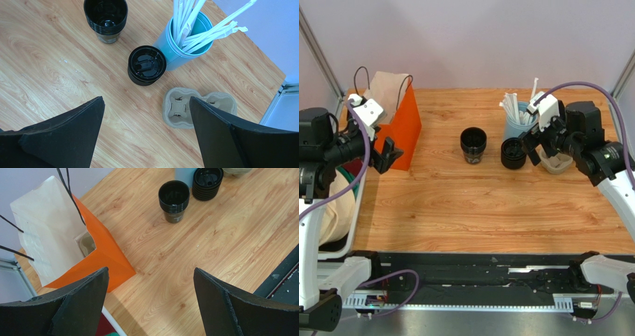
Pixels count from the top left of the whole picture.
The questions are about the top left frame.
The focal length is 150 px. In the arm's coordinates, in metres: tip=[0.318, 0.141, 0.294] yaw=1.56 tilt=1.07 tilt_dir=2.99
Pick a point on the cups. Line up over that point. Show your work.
Cups: pixel (105, 17)
Where the gripper would land: (123, 106)
Offset right in the picture ~ -0.054 m
Offset up in the picture ~ 0.217 m
Picture right, in the arm's axes = (cos(yaw), sin(yaw)) = (cos(1.56), sin(1.56)) = (0.011, 1.000)
Picture up, in the arm's axes = (-sin(yaw), cos(yaw)) = (-1.000, 0.011)
Move = offset right * picture right + offset up * picture up = -0.054 * (0.011, 1.000) + 0.217 * (-1.000, 0.011) = (-0.218, -0.052) m
Target = tip + move = (0.318, 0.141) + (-0.218, -0.052) = (0.100, 0.089) m
Distance to move = sqrt((-0.218)**2 + (-0.052)**2) = 0.224 m
Lined up already (within 0.02 m)? 0.224 >= 0.02, so no
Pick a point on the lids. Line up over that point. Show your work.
Lids: pixel (146, 65)
Where the gripper would land: (123, 106)
Offset right in the picture ~ 0.048 m
Offset up in the picture ~ 0.098 m
Picture right, in the arm's axes = (cos(yaw), sin(yaw)) = (cos(1.56), sin(1.56)) = (0.011, 1.000)
Picture up, in the arm's axes = (-sin(yaw), cos(yaw)) = (-1.000, 0.011)
Move = offset right * picture right + offset up * picture up = 0.048 * (0.011, 1.000) + 0.098 * (-1.000, 0.011) = (-0.097, 0.049) m
Target = tip + move = (0.318, 0.141) + (-0.097, 0.049) = (0.221, 0.190) m
Distance to move = sqrt((-0.097)**2 + 0.049**2) = 0.109 m
Lined up already (within 0.02 m)? 0.109 >= 0.02, so no
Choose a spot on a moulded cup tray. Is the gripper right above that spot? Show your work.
Moulded cup tray: pixel (178, 107)
Where the gripper would land: (123, 106)
Offset right in the picture ~ 0.152 m
Offset up in the picture ~ -0.003 m
Picture right, in the arm's axes = (cos(yaw), sin(yaw)) = (cos(1.56), sin(1.56)) = (0.011, 1.000)
Picture up, in the arm's axes = (-sin(yaw), cos(yaw)) = (-1.000, 0.011)
Move = offset right * picture right + offset up * picture up = 0.152 * (0.011, 1.000) + (-0.003) * (-1.000, 0.011) = (0.005, 0.152) m
Target = tip + move = (0.318, 0.141) + (0.005, 0.152) = (0.323, 0.293) m
Distance to move = sqrt(0.005**2 + 0.152**2) = 0.152 m
Lined up (within 0.02 m)? 0.152 >= 0.02, so no
